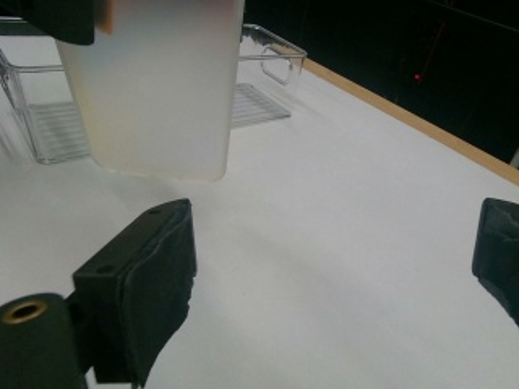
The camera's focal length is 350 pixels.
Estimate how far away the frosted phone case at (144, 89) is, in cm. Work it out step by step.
True size ≈ 7.2 cm
Endpoints: (72, 89), (232, 89)
Size in the image = 232 − 72 = 160 px
Distance = focal length × true size ÷ size in the image = 350 × 7.2 ÷ 160 = 15.8 cm
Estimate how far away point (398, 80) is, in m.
1.76
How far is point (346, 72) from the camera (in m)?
1.54
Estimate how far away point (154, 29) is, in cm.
13.8
